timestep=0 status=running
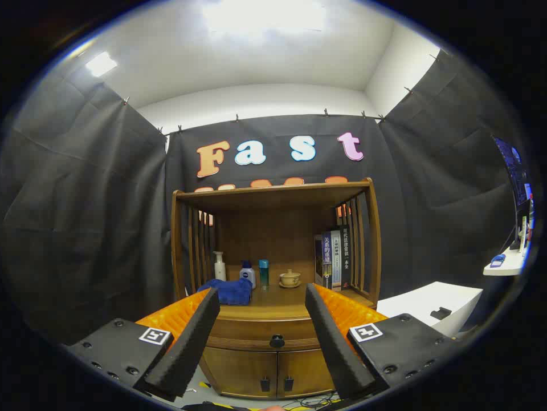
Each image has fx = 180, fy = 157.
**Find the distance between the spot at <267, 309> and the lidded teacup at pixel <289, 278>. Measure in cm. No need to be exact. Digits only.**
23

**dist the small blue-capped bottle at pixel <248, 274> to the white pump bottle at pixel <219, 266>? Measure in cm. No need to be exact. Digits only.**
13

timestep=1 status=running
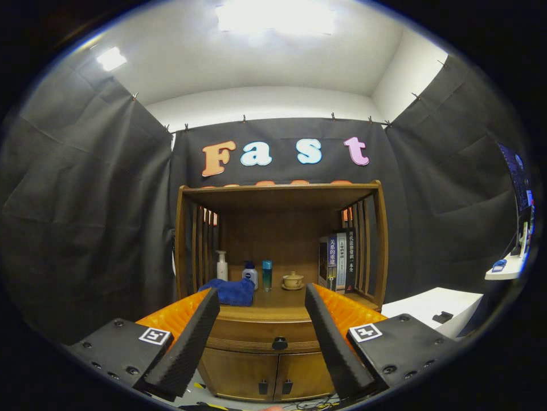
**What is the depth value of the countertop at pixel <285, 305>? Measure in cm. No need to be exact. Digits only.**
54

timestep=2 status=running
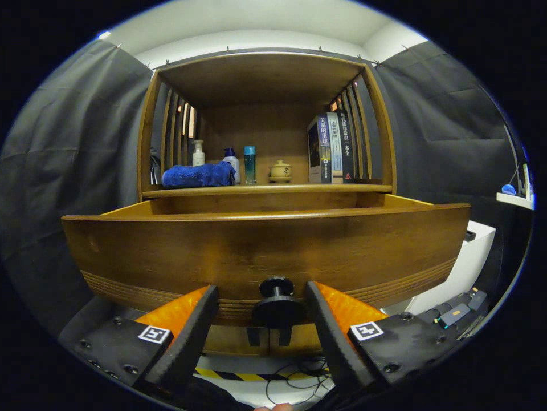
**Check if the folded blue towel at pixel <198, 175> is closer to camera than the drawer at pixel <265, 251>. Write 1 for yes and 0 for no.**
0

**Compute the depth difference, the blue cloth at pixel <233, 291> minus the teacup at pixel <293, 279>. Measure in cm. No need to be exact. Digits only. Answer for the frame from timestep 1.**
-16

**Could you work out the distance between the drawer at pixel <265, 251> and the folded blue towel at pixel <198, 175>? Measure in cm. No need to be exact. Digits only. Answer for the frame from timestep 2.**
34

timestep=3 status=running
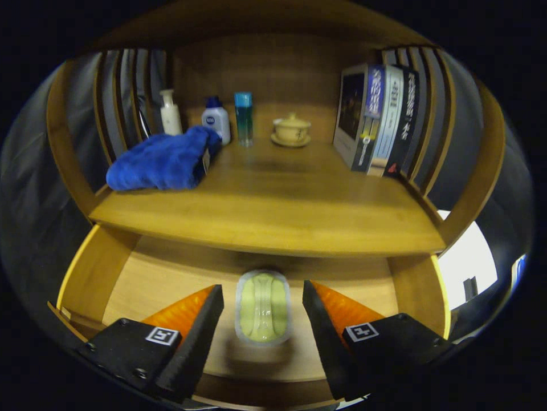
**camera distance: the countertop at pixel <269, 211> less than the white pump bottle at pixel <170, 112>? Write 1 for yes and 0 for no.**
1

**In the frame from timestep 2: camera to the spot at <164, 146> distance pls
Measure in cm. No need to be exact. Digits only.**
44

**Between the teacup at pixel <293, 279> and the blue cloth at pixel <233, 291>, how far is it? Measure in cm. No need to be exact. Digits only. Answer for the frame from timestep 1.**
27

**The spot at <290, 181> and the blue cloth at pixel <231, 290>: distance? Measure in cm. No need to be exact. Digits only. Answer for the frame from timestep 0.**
95

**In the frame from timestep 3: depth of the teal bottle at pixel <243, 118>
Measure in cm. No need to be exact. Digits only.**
38

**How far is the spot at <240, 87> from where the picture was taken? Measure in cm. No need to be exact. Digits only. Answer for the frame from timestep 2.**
50

